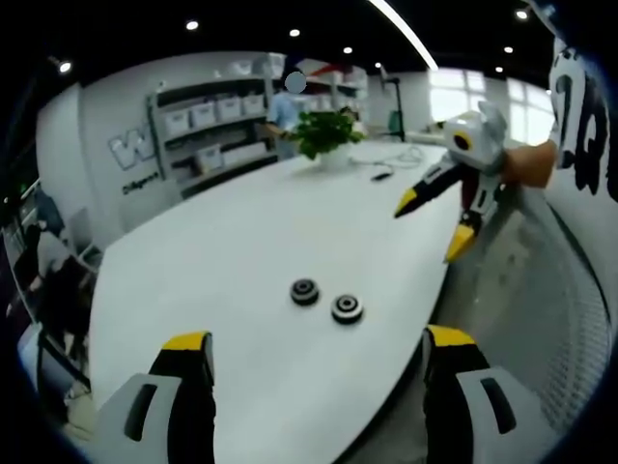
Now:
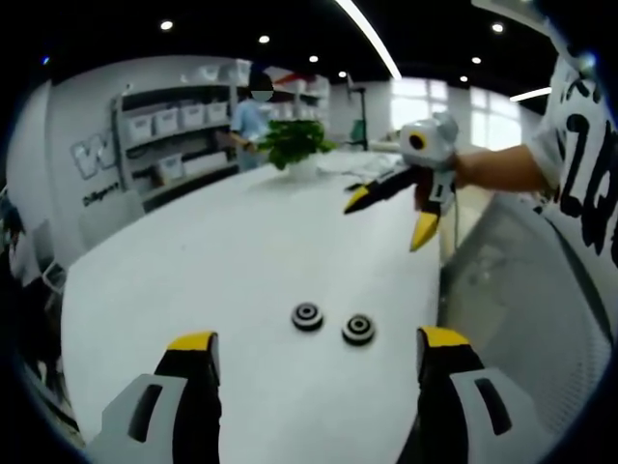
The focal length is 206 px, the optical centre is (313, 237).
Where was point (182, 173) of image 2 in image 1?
[222, 163]
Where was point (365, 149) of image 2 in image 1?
[402, 140]
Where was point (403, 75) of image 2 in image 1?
[439, 66]
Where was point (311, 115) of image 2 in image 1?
[350, 106]
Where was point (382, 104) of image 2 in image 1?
[419, 95]
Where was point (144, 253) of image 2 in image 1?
[177, 235]
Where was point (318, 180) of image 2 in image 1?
[349, 169]
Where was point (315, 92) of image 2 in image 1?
[352, 83]
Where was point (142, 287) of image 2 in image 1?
[172, 262]
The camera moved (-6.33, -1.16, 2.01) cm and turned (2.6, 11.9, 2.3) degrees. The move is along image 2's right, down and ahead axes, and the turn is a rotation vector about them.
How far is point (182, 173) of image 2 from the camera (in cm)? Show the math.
Same point in image 1: (222, 163)
Lens distortion: too large to triangulate
Depth ≈ 193.3 cm
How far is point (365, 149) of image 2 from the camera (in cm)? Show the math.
Same point in image 1: (402, 140)
Lens distortion: too large to triangulate
Depth ≈ 204.1 cm
